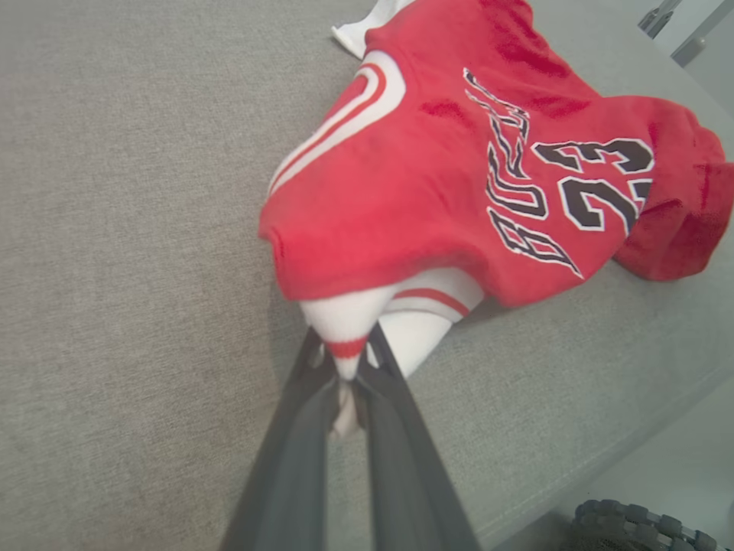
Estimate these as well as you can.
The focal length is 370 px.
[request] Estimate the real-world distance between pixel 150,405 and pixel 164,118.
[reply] 15.5 cm
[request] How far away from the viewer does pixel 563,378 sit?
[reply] 22.0 cm
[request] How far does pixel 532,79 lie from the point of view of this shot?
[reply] 29.2 cm
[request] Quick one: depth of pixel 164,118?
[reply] 20.8 cm
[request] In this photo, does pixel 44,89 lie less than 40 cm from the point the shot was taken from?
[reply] yes
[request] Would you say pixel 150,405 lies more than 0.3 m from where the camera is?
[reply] no
